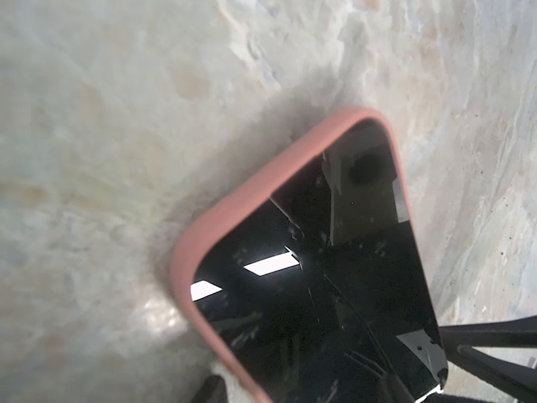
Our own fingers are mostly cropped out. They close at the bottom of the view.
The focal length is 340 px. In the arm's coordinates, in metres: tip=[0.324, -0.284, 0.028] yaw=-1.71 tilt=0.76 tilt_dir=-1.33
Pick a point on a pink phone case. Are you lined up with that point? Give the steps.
Pink phone case: pixel (254, 193)
Spot straight below the gripper: (282, 380)
Gap right in the image ≈ -0.006 m
Gap up in the image ≈ 0.053 m
Image right, in the arm's axes = (cos(yaw), sin(yaw)) = (cos(-1.71), sin(-1.71)) = (-0.139, -0.990)
Image up, in the arm's axes = (-sin(yaw), cos(yaw)) = (0.990, -0.139)
Move = gap right × image right + gap up × image up = -0.006 × (-0.139, -0.990) + 0.053 × (0.990, -0.139) = (0.053, -0.001) m
New position = tip + move = (0.324, -0.284) + (0.053, -0.001) = (0.377, -0.285) m
Distance to move = √(0.053² + (-0.001)²) = 0.053 m
Lined up (within 0.02 m)? 0.053 ≥ 0.02, so no
